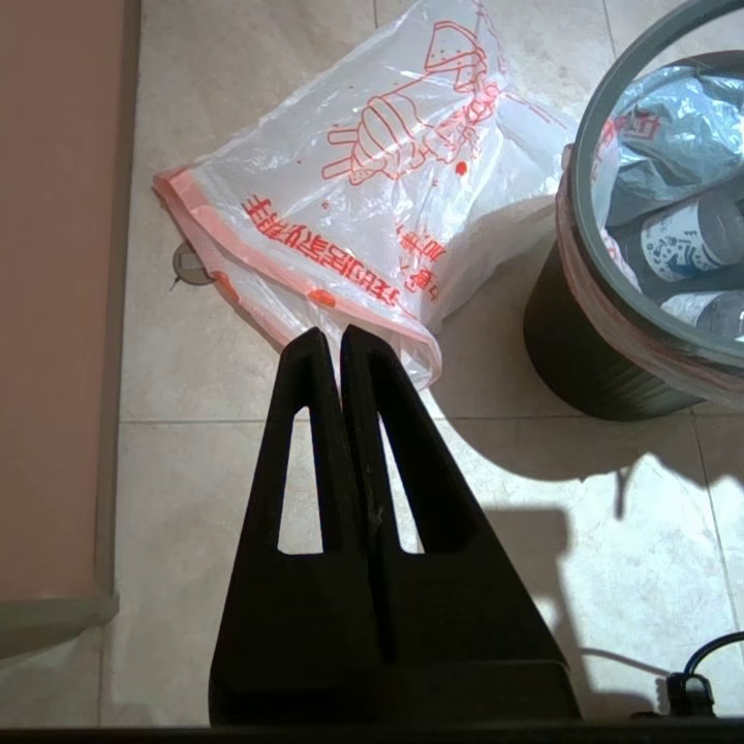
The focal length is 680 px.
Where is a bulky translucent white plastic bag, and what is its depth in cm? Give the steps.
Location: (353, 213)
Edges: (247, 310), (548, 110)
Size in pixels = sqrt((548 - 247)**2 + (310 - 110)**2) = 361 px
Physical size ~ 40.9 cm
Depth = focal length * physical size / size in pixels = 680 * 40.9 / 361 = 77.0 cm
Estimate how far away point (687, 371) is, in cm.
42.6
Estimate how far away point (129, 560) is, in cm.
63.2
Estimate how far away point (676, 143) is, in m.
0.50
